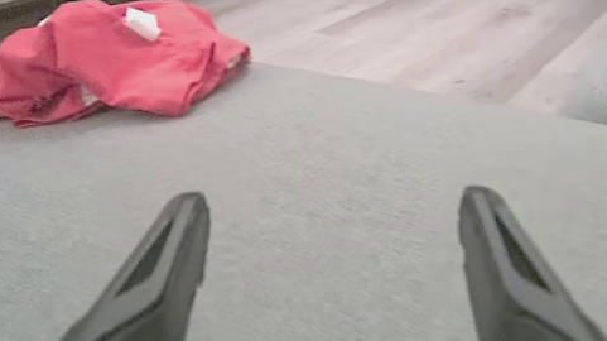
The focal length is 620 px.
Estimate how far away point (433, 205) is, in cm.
34.1
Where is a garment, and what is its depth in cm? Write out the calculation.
Pixel: (80, 63)
Opposite edges: (56, 11), (67, 119)
Size in the image = √((67 − 56)² + (119 − 11)²) = 109 px
Real size ≈ 8.2 cm
Depth = focal length × real size ÷ size in the image = 620 × 8.2 ÷ 109 = 46.6 cm
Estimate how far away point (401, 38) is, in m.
1.875
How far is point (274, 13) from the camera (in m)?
2.183
